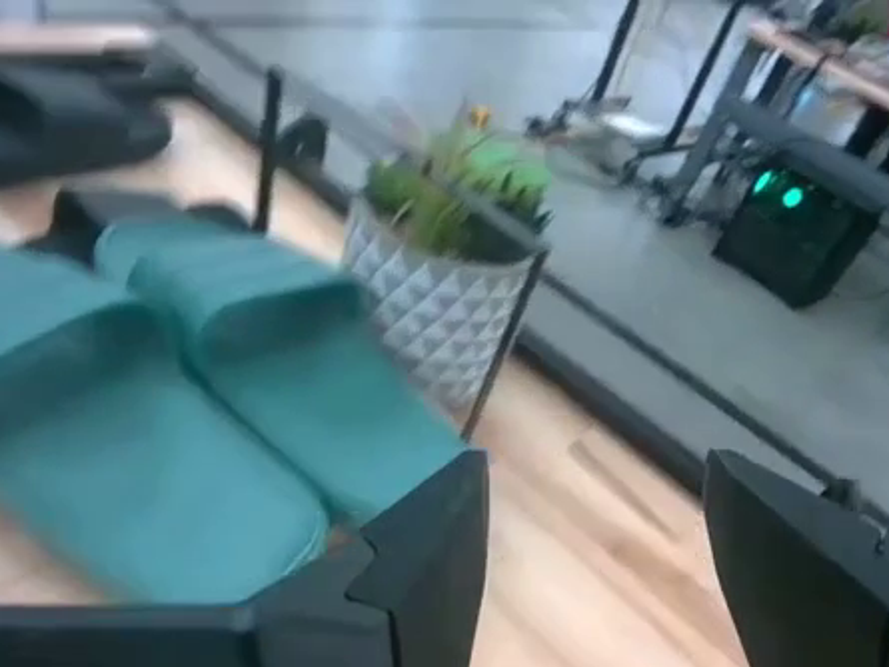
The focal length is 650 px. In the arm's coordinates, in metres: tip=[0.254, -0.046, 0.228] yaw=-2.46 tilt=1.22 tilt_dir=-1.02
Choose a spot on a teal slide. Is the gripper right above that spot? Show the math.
Teal slide: pixel (48, 400)
Spot straight below the gripper: below the picture
Gap right in the picture ≈ -0.173 m
Gap up in the picture ≈ 0.126 m
Picture right, in the arm's axes = (cos(yaw), sin(yaw)) = (cos(-2.46), sin(-2.46)) = (-0.777, -0.630)
Picture up, in the arm's axes = (-sin(yaw), cos(yaw)) = (0.630, -0.777)
Move = gap right × picture right + gap up × picture up = -0.173 × (-0.777, -0.630) + 0.126 × (0.630, -0.777) = (0.214, 0.011) m
Target = tip + move = (0.254, -0.046) + (0.214, 0.011) = (0.468, -0.035) m
Distance to move = √(0.214² + 0.011²) = 0.214 m
Lined up (within 0.02 m)? 0.214 ≥ 0.02, so no
